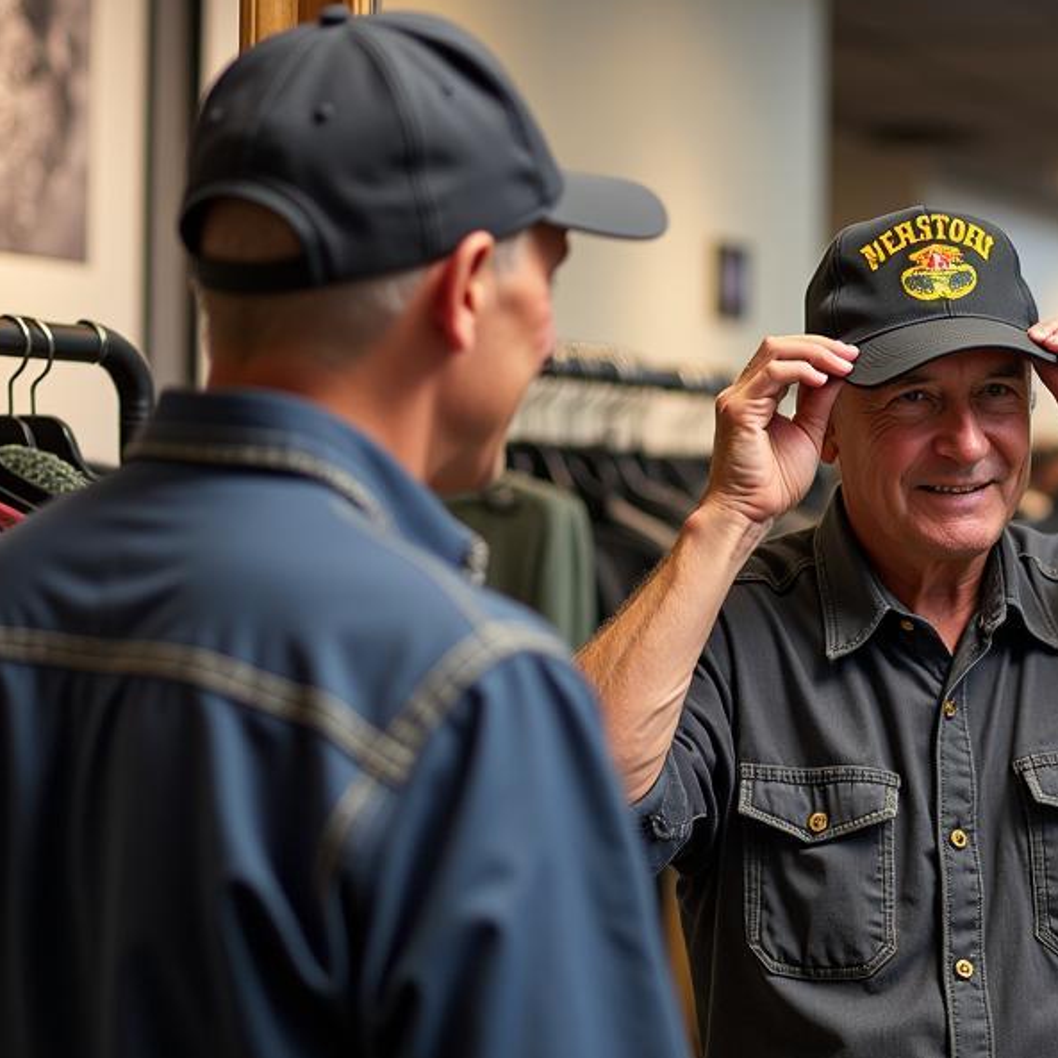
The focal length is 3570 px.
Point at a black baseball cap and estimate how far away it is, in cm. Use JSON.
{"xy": [382, 152], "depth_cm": 204.6}
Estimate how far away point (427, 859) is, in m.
1.969
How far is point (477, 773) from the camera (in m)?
1.970
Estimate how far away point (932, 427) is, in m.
2.714
